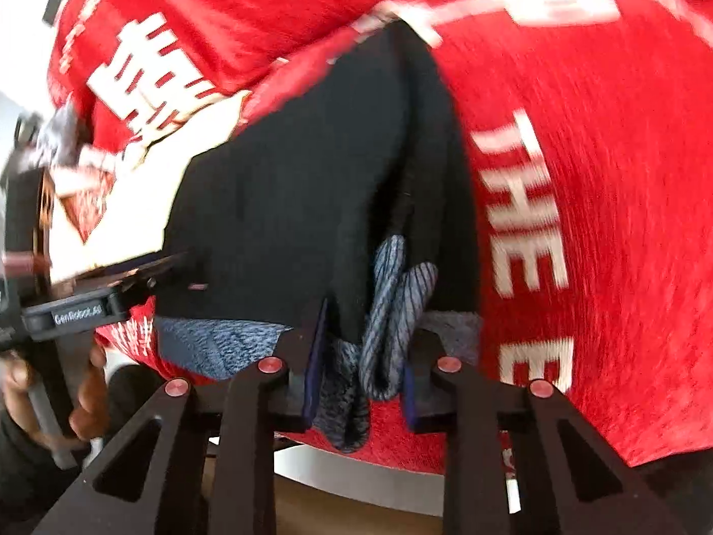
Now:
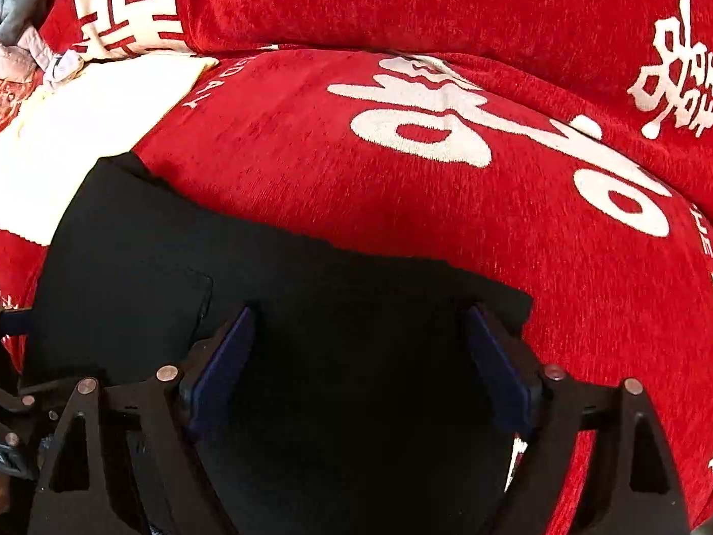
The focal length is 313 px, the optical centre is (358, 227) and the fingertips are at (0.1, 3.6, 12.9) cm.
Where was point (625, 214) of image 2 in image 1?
[567, 18]
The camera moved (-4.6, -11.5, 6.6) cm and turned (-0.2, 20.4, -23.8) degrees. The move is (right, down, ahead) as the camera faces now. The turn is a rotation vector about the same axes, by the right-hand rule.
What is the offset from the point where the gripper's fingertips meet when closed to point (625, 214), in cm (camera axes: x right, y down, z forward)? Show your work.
Same point in image 1: (567, 18)
Lens distortion: too large to triangulate
Estimated depth ≈ 19.2 cm
Right of the camera ≈ 22.6 cm
Down from the camera ≈ -1.2 cm
From the fingertips = (right, down, depth) - fingertips = (22.6, -1.2, 19.2) - (0.1, 3.6, 12.9) = (22.5, -4.8, 6.3) cm
If I closed now, would that point be between the fingertips? no
